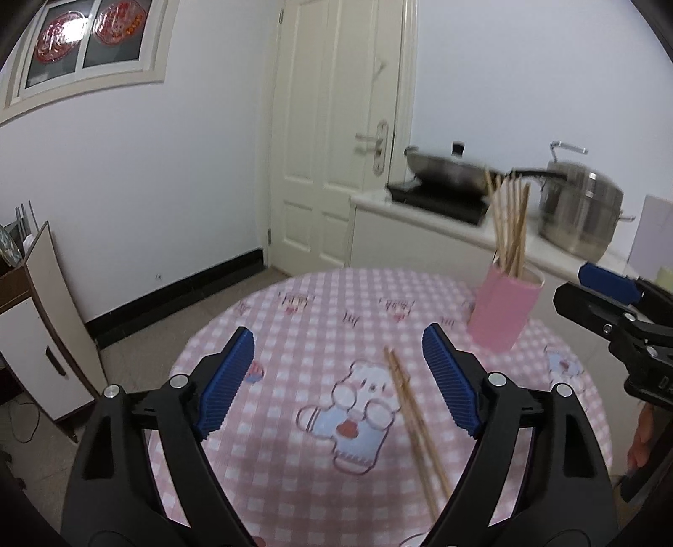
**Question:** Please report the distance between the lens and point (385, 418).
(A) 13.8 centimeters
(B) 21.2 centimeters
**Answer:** B

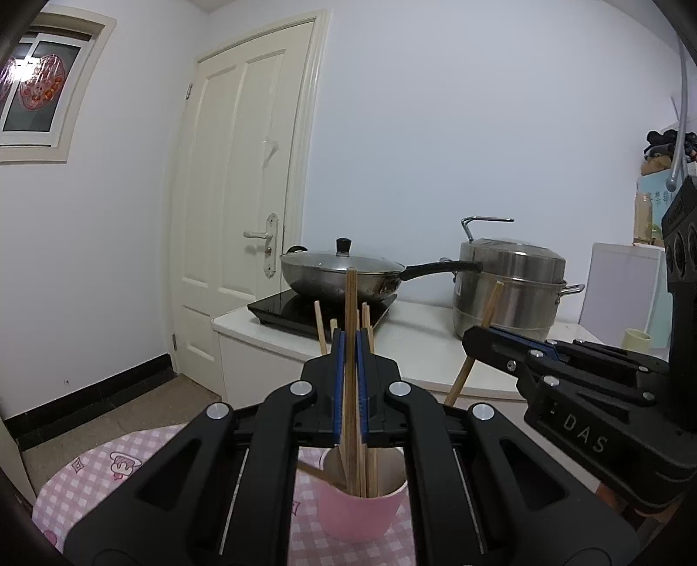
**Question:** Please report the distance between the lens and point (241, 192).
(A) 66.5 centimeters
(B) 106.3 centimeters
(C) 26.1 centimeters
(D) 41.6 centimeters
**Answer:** B

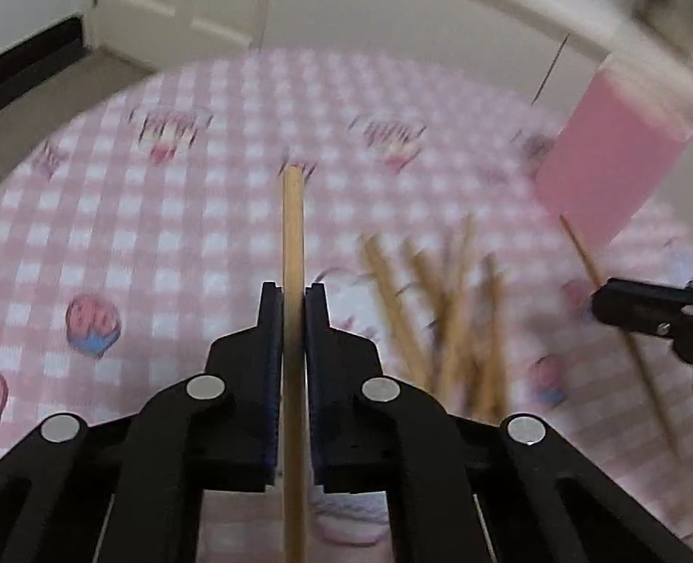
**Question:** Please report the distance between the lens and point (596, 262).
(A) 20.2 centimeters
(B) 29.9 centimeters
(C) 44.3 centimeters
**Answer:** B

